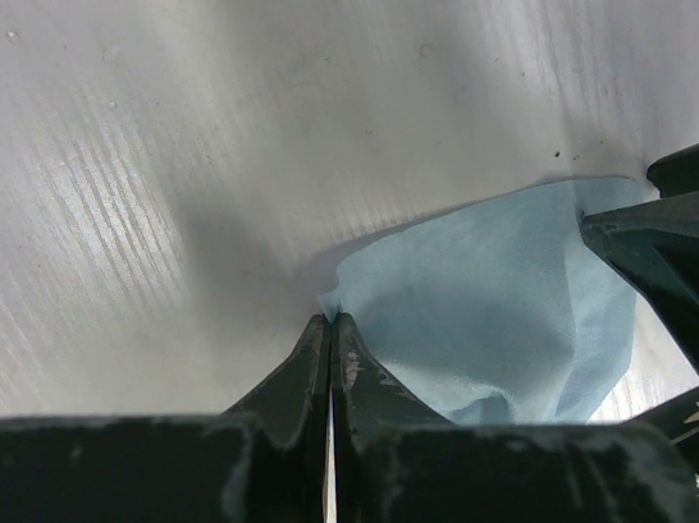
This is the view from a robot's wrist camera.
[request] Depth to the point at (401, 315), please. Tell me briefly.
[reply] Depth: 6.1 in.
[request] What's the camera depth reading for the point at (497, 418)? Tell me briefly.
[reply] It's roughly 6.6 in from the lens.
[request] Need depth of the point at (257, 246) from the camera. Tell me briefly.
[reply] The point at (257, 246) sits about 5.5 in away.
